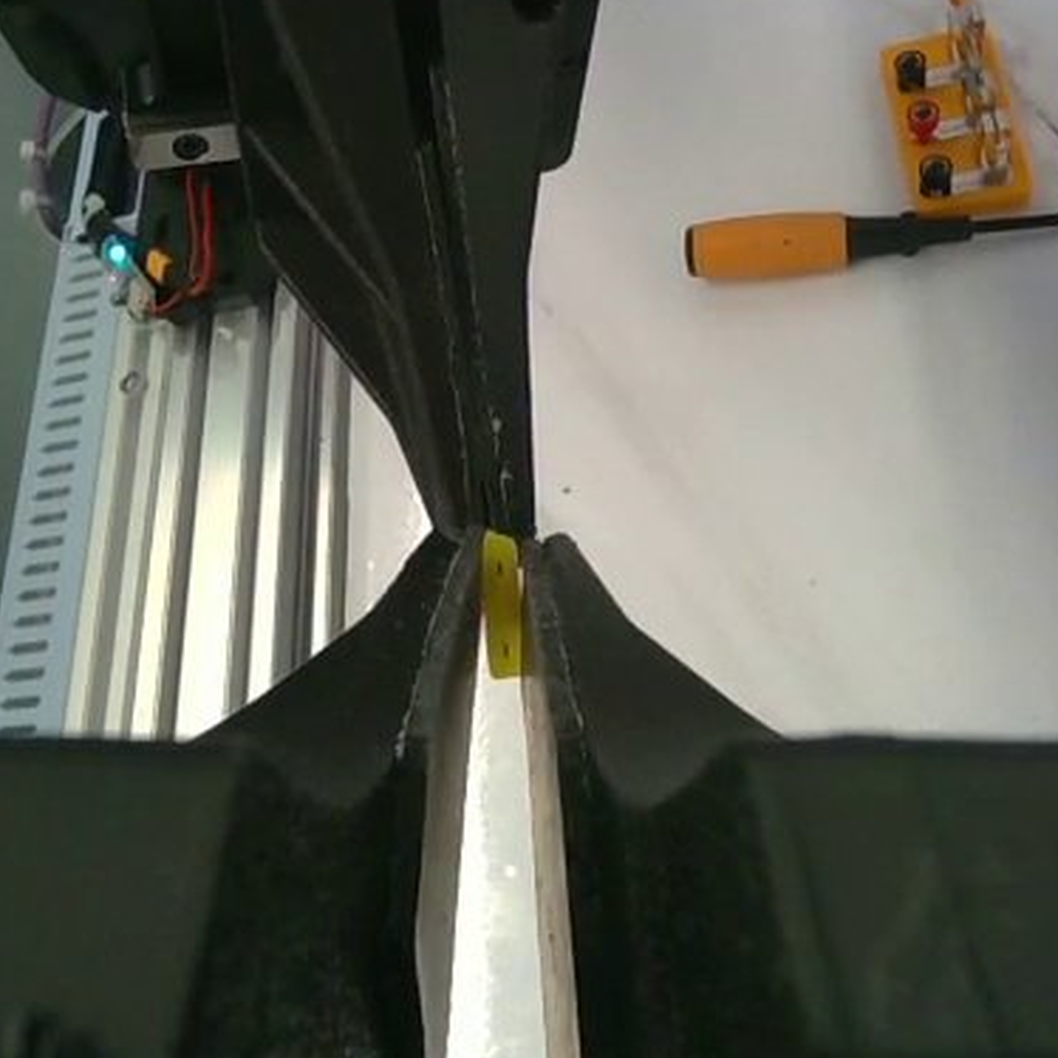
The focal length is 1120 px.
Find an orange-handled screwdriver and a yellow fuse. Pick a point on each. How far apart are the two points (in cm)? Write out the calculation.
Orange-handled screwdriver: pixel (759, 244), depth ~ 38.8 cm
Yellow fuse: pixel (502, 589), depth ~ 15.0 cm
Gap across the image ~ 12.0 cm
Depth gap = 38.8 - 15.0 = 23.8 cm
Straight-line distance = sqrt(gap across the image**2 + depth gap**2) = sqrt(12.0**2 + 23.8**2) = 26.7 cm
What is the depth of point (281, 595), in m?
0.418
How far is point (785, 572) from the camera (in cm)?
35.8
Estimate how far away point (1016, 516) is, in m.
0.342
